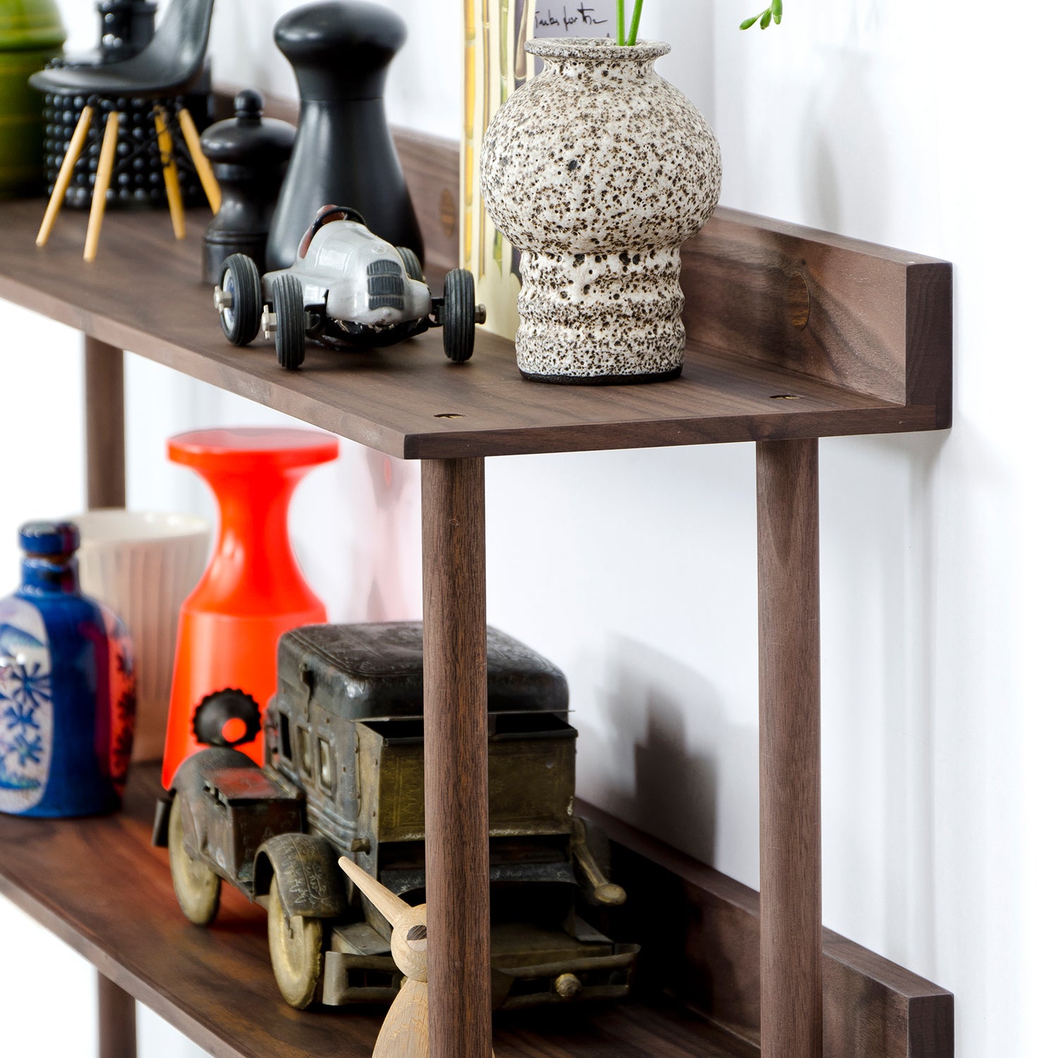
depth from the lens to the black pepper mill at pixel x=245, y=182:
4.8 feet
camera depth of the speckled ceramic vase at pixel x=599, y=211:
3.9 feet
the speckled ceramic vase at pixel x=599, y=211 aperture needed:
0.3 feet
